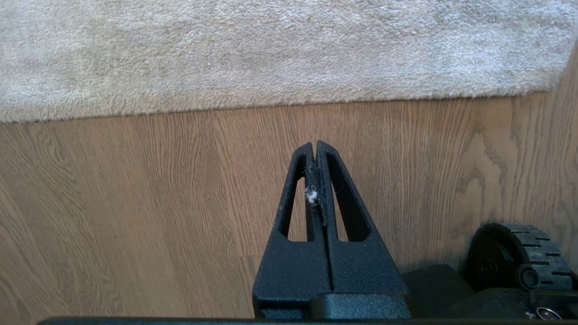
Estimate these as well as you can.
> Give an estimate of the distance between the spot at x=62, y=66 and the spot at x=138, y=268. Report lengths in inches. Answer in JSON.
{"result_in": 15}
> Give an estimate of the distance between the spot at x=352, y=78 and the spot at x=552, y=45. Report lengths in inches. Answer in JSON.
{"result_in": 10}
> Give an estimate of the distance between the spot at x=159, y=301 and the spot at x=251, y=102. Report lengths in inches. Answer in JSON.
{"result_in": 19}
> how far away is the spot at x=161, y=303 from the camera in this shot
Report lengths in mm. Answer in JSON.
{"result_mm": 614}
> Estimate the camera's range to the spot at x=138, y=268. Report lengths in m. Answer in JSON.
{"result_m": 0.58}
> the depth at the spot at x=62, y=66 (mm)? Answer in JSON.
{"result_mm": 414}
